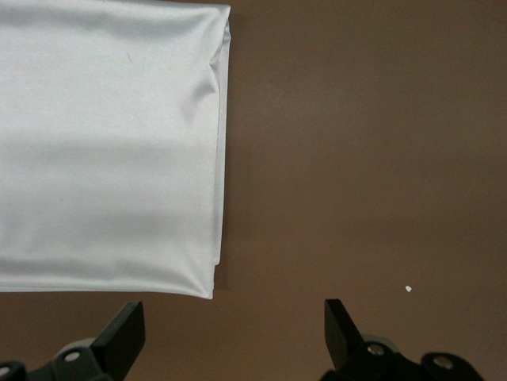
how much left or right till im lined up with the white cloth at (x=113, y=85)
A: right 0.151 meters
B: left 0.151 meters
B
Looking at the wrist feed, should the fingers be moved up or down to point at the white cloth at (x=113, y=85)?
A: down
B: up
B
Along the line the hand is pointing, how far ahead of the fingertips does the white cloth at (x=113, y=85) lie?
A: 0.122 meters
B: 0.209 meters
B
